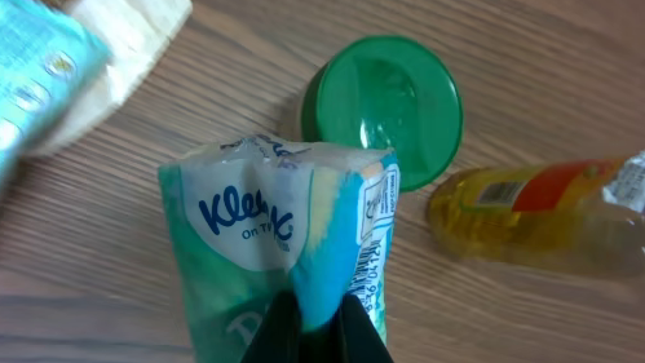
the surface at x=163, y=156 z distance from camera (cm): 22.3
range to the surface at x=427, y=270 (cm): 26.2
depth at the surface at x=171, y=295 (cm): 22.1
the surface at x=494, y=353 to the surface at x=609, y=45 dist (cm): 24.9
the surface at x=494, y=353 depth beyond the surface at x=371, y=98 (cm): 10.5
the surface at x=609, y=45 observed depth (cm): 31.6
